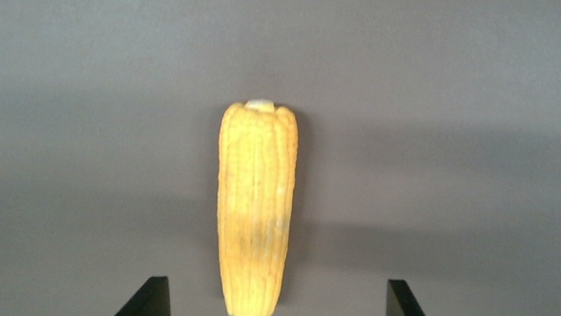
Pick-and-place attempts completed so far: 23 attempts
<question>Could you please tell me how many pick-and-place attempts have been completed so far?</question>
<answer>23 attempts</answer>
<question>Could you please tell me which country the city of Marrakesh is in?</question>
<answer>Morocco</answer>
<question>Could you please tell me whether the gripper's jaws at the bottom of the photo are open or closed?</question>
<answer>The gripper's jaws are open.</answer>
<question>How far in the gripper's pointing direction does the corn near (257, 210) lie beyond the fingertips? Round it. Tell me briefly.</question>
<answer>The corn near (257, 210): 7 cm.</answer>
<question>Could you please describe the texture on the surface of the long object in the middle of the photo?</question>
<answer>Lengthwise ridges</answer>
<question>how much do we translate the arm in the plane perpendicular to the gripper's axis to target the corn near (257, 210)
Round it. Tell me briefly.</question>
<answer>Just 2 cm left and 2 cm up.</answer>
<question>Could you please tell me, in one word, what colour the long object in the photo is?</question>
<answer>Yellow</answer>
